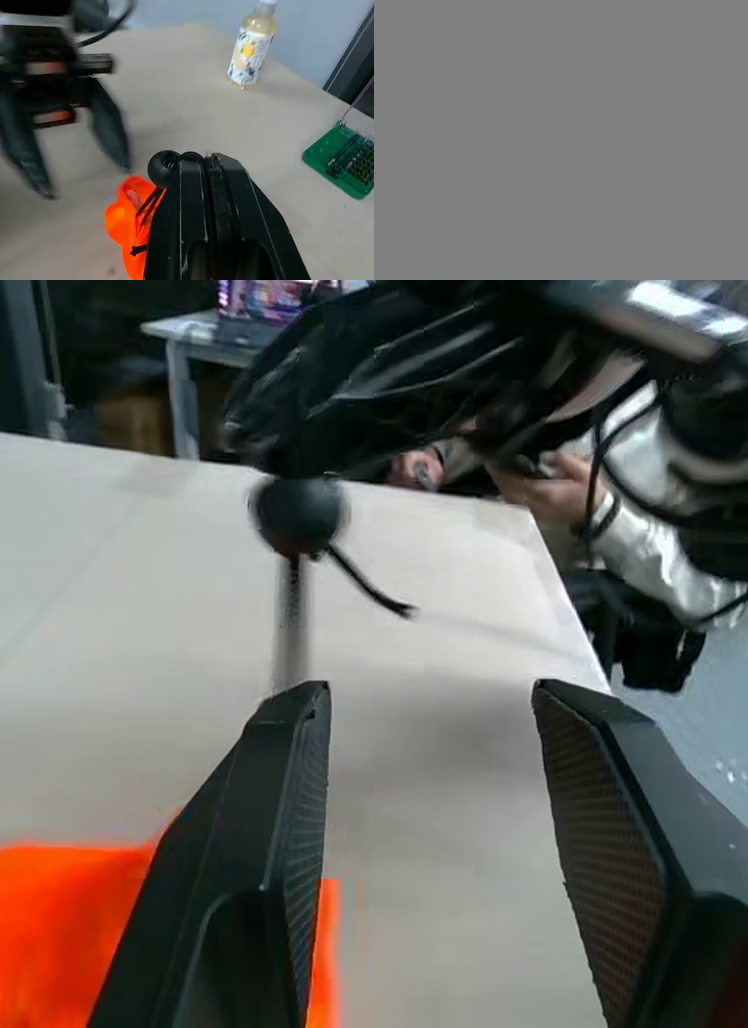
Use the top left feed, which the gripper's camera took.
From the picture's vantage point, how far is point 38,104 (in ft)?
0.519

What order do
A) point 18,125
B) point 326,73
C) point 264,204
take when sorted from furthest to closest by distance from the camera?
point 326,73, point 18,125, point 264,204

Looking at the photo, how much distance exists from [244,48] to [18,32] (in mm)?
422

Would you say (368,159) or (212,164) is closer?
(212,164)

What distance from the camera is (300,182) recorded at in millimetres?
370

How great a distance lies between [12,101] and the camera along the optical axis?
0.139 metres

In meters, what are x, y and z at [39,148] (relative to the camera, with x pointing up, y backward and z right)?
(-0.004, -0.131, -0.080)

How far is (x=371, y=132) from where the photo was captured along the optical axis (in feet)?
1.396

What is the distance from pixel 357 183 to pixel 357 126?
127mm

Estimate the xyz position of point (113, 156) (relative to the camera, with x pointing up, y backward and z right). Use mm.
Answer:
(-11, -167, -50)

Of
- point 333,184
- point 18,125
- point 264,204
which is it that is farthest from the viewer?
point 333,184

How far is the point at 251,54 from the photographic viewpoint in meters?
0.484

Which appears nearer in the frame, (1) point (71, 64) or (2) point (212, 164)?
(2) point (212, 164)

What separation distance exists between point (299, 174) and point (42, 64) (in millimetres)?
365

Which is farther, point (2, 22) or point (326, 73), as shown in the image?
point (326, 73)

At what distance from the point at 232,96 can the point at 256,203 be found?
457 millimetres

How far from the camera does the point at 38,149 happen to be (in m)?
0.130

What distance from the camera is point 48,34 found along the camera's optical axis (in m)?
0.149

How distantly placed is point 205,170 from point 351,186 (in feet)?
1.204

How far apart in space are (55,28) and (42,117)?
0.060 m

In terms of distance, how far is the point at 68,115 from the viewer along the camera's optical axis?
0.580ft

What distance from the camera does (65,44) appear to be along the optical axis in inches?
5.92

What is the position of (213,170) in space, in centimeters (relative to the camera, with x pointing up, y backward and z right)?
(-0.9, -7.8, 0.8)
